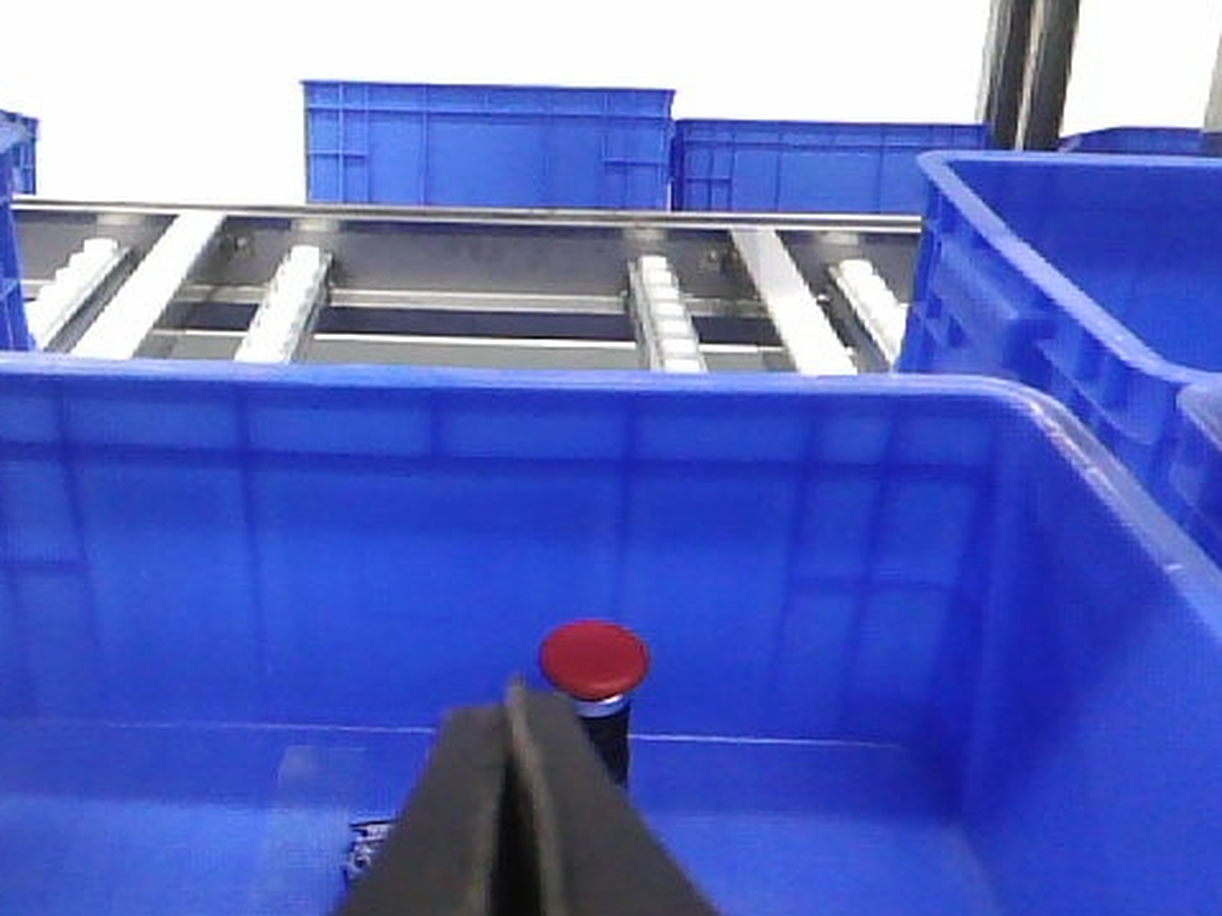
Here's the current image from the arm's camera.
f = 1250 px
Tell me if the red button near (590, 659) is wider than 1 inch. (yes/no)
Answer: Yes.
Tell me how far into the scene the supply crate near (394, 144) sits, measured from the camera.
Answer: I'd estimate 56.3 inches.
What's the distance between the supply crate near (394, 144) and the red button near (590, 659)?
Answer: Estimated: 42.8 inches.
Depth of the red button near (590, 659) from the viewer?
Answer: It's about 17.2 inches away.
